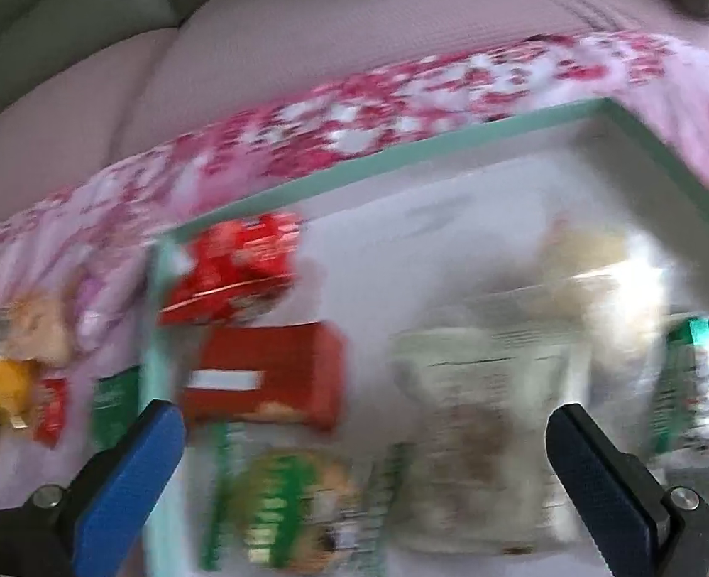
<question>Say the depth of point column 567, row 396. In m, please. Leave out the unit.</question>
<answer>0.123</answer>
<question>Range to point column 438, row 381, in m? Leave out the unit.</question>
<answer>0.140</answer>
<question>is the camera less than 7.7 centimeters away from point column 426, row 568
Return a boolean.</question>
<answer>False</answer>
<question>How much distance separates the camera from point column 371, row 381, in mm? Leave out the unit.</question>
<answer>190</answer>
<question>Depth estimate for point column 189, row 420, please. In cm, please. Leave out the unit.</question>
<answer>18.2</answer>
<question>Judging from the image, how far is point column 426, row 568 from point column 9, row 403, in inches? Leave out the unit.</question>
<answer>10.3</answer>
